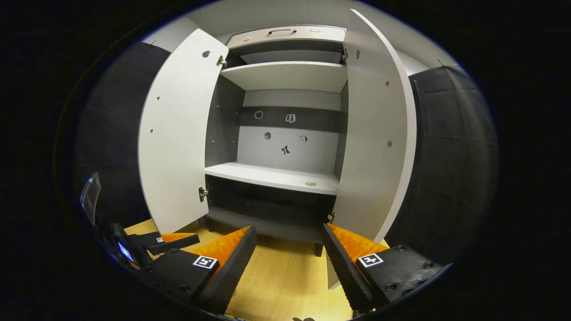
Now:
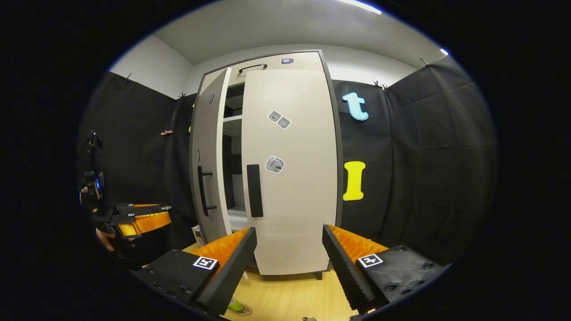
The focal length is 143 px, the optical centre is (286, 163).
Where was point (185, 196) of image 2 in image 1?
hidden
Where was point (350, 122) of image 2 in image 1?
hidden
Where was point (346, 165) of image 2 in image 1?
hidden
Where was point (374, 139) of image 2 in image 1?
hidden
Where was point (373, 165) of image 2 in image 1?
hidden
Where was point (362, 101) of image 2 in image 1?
hidden
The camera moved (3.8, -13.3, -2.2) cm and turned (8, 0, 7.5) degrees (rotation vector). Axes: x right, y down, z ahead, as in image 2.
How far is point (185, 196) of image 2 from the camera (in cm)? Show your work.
Match in image 1: hidden, so can't triangulate
Depth ≈ 71.6 cm
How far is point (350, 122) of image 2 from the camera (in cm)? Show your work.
Match in image 1: hidden, so can't triangulate
Depth ≈ 95.6 cm
